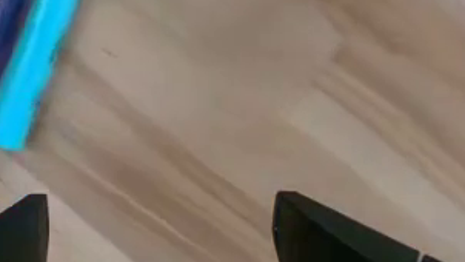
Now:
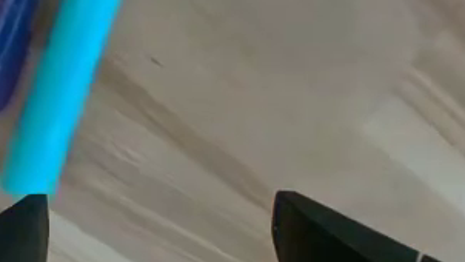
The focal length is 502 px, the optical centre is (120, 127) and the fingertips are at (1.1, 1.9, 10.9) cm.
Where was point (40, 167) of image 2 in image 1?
[12, 127]
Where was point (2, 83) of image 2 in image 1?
out of view
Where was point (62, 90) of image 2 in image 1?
[28, 63]
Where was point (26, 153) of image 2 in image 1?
[3, 115]
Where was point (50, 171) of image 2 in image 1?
[19, 131]
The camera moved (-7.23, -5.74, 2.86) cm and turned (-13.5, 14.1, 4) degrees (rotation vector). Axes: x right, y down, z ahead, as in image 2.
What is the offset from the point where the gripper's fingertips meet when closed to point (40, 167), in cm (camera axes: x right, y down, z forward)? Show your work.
Match in image 1: (12, 127)
Lens distortion: small
Without the rotation = (12, 127) rotated by (13.5, -14.1, -4) degrees = (-137, 14)
Parallax in x = -137 - 40 = -177 px
Pixels from centre = -137 - 120 = -257 px
Depth = (focal length * move right - pixels from centre * move ahead) / parallax = (502 * (-7.23) - (-257) * 2.86) / (-177) = (-3629.46 - (-735.02)) / (-177) = -2894.44 / (-177) = 16.4 cm
Right of the camera = (x - centre x) * depth / focal length = (40 - 120) * 16.4 / 502 = -2.6 cm
Down from the camera = (y - centre y) * depth / focal length = (167 - 127) * 16.4 / 502 = 1.3 cm
Offset = (right, down, depth) - fingertips = (-2.6, 1.3, 16.4) - (1.1, 1.9, 10.9) = (-3.7, -0.6, 5.5) cm
If I closed now, would that point be between the fingertips? no
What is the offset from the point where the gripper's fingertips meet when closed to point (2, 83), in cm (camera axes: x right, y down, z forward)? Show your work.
Match in image 1: out of view, so can't triangulate
Depth: about 15.8 cm
Right of the camera = (x - centre x) * depth / focal length = (2 - 120) * 15.8 / 502 = -3.7 cm
Down from the camera = (y - centre y) * depth / focal length = (83 - 127) * 15.8 / 502 = -1.4 cm
Offset = (right, down, depth) - fingertips = (-3.7, -1.4, 15.8) - (1.1, 1.9, 10.9) = (-4.8, -3.3, 4.9) cm
If I closed now, would that point be between the fingertips? no
